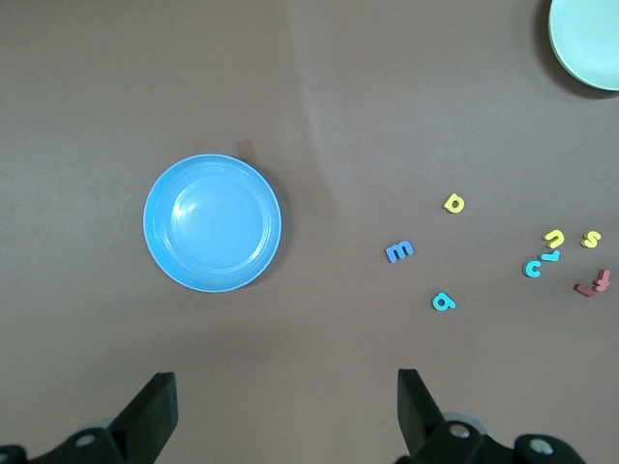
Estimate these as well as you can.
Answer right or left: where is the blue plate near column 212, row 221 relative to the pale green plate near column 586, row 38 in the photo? left
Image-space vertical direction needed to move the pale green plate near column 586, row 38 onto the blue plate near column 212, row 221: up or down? down
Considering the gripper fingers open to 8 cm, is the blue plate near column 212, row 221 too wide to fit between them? yes
